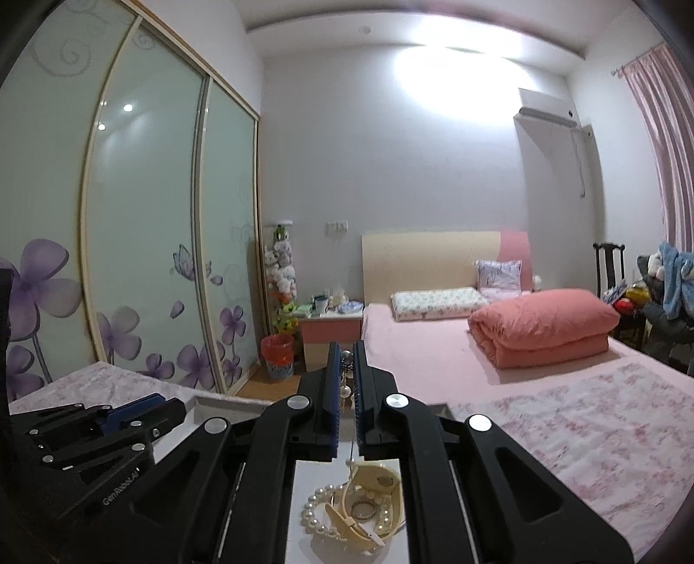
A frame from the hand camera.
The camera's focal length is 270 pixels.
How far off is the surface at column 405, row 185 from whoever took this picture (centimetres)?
Approximately 207.3 centimetres
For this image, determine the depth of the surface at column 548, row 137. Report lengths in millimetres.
Approximately 1826 millimetres
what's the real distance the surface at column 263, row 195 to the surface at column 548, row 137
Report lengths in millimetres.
Approximately 2871 millimetres
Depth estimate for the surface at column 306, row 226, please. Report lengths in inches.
Approximately 86.6 inches
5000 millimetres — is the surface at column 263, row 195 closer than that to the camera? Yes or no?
Yes
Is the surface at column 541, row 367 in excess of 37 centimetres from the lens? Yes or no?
Yes
